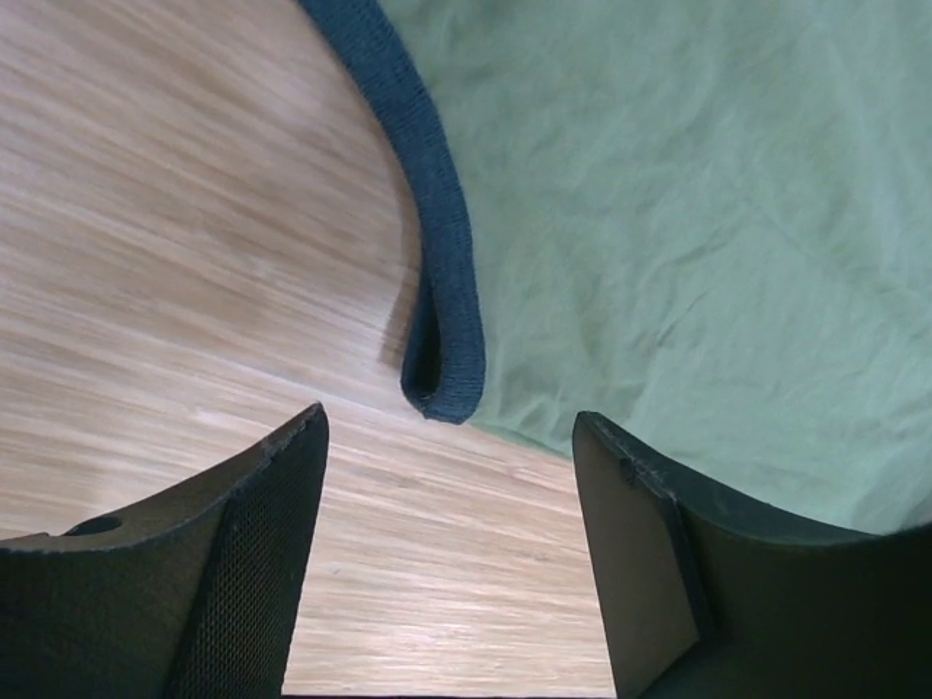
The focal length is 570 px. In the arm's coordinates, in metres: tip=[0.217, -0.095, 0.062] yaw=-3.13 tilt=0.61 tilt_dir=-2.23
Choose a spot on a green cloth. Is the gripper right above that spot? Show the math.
Green cloth: at (696, 175)
Spot straight below the gripper: (392, 347)
Gap right in the picture ~ 0.120 m
Gap up in the picture ~ 0.053 m
Picture right, in the arm's axes = (cos(yaw), sin(yaw)) = (cos(-3.13), sin(-3.13)) = (-1.000, -0.012)
Picture up, in the arm's axes = (-sin(yaw), cos(yaw)) = (0.012, -1.000)
Move = gap right * picture right + gap up * picture up = 0.120 * (-1.000, -0.012) + 0.053 * (0.012, -1.000) = (-0.119, -0.054) m
Target = tip + move = (0.217, -0.095) + (-0.119, -0.054) = (0.098, -0.149) m
Length of the move = sqrt((-0.119)**2 + (-0.054)**2) = 0.131 m
Lined up (within 0.02 m)? 0.131 >= 0.02, so no
